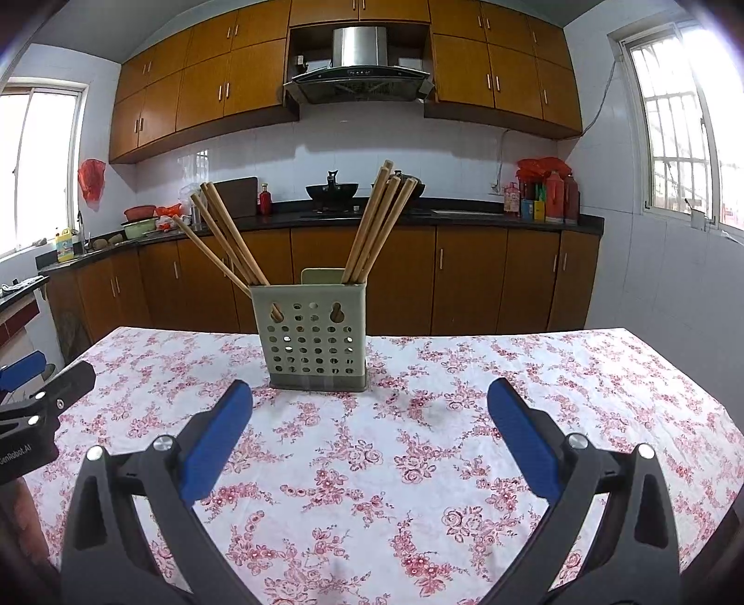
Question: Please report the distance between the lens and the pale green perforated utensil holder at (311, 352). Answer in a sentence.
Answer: I'd say 13.3 in.

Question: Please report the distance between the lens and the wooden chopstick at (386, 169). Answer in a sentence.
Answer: I'd say 8.7 in.

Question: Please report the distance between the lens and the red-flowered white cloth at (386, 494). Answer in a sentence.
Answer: I'd say 8.3 in.

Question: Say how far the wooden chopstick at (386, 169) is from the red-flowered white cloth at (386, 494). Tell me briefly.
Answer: 11.1 in

